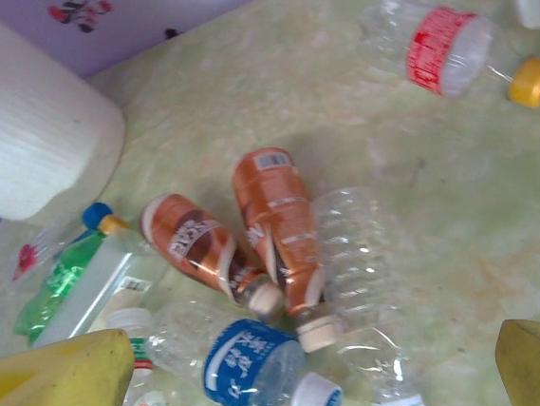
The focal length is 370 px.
Q1. which direction does the white red-labelled bottle seen at (439, 46) need to be dragged to reach the orange-brown bottle seen at (195, 242), right or left?
A1. left

Q2. With respect to the image's vertical axis, is the white red-labelled bottle seen at (439, 46) displaced down or up from the orange-brown bottle seen at (195, 242)?
A2. up

Q3. Hey, if I nudge the gripper 52 centimeters forward, are the fingertips going to end up past the white red-labelled bottle seen at (439, 46)?
A3. yep

